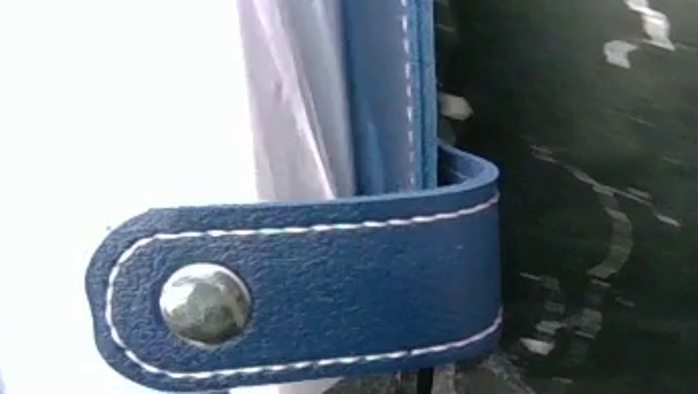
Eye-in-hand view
Prompt: Give an estimate of the distance between the card holder at (146, 130) and point (442, 7).
a. 7.1 centimeters
b. 12.7 centimeters
Response: a

Prompt: Which one is farther, camera-wise: point (231, 269) or point (134, 180)?
a. point (134, 180)
b. point (231, 269)
Response: a

Prompt: How far from the camera would you say the card holder at (146, 130) is?
a. 12.7 centimeters
b. 6.9 centimeters
Response: a

Prompt: quick q: point (100, 7) farther from cam than point (393, 237)?
a. No
b. Yes
Response: b

Prompt: Depth estimate for point (442, 7), please.
a. 17.3 centimeters
b. 8.0 centimeters
Response: a

